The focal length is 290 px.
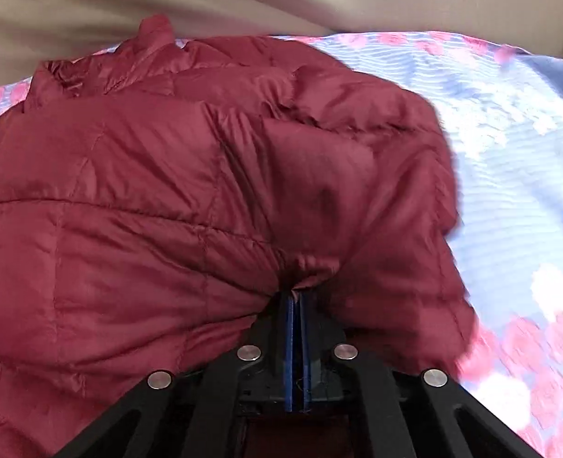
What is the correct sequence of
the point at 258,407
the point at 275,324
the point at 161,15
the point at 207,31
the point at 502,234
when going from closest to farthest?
the point at 258,407 < the point at 275,324 < the point at 502,234 < the point at 161,15 < the point at 207,31

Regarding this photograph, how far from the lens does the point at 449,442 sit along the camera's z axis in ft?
0.13

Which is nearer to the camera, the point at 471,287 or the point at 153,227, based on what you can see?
the point at 153,227

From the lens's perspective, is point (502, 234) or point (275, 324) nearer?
point (275, 324)

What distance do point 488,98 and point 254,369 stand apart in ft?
0.86

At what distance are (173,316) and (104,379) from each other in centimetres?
4.3

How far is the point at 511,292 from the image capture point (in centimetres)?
12.1

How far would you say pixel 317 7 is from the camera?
0.687 ft

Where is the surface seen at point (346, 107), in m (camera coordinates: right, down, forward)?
(0.028, -0.054, 0.119)

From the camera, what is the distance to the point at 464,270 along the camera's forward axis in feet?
0.43

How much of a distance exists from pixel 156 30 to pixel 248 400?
10.32 inches

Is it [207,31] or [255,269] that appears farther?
[207,31]

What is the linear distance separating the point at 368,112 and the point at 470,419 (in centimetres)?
12.1

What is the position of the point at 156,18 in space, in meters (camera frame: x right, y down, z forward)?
(-0.112, -0.184, 0.189)

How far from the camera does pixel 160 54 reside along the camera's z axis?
0.17 m

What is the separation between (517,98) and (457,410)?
0.27m

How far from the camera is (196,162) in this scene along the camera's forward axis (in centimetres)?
11.1

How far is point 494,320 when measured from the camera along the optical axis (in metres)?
0.12

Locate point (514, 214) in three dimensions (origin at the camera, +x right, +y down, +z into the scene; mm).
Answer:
(149, -10, 142)

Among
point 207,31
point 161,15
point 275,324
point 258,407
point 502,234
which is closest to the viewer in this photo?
point 258,407

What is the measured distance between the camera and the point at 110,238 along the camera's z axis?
0.10 meters

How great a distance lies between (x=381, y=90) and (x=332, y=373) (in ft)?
0.40

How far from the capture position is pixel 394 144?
0.382 ft
